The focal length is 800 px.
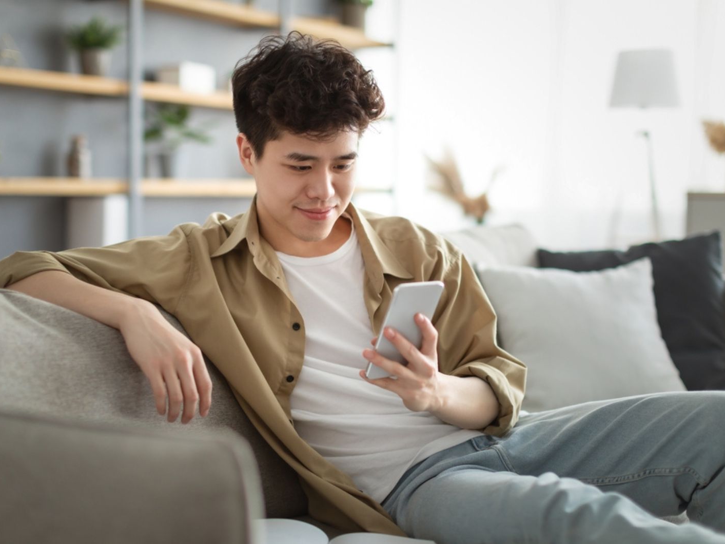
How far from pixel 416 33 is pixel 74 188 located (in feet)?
9.76

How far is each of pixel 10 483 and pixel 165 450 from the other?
0.58ft

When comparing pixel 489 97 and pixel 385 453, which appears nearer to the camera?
pixel 385 453

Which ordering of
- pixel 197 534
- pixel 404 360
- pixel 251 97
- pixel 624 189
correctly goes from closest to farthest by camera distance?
1. pixel 197 534
2. pixel 404 360
3. pixel 251 97
4. pixel 624 189

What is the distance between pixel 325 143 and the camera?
1460mm

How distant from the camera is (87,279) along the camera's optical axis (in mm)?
1397

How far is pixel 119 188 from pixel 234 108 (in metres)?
2.37

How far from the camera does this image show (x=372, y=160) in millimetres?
5847

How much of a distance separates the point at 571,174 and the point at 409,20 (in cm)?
159

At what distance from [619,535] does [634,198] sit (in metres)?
4.39

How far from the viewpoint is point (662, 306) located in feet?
7.56

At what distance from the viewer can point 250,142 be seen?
1563mm

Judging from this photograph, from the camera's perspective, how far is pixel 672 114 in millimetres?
4879

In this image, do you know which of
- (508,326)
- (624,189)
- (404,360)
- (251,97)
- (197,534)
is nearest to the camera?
(197,534)

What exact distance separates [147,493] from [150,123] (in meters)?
3.74

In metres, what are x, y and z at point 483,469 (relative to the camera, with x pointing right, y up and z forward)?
(0.20, -0.33, 1.36)

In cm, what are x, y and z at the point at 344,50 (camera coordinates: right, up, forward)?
(-4, 43, 155)

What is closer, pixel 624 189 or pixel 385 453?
pixel 385 453

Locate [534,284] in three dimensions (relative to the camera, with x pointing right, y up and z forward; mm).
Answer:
(464, -32, 2159)

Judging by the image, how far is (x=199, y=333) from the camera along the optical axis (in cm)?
142

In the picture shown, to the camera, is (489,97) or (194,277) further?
(489,97)

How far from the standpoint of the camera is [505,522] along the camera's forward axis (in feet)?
3.77

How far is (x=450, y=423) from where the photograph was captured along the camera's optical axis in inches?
56.3
